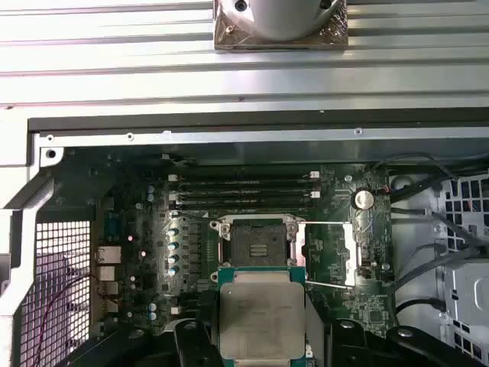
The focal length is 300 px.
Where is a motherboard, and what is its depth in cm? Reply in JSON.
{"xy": [182, 221], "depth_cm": 32.8}
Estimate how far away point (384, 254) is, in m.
0.321
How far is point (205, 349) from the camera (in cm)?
9.1
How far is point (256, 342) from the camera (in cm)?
15.4
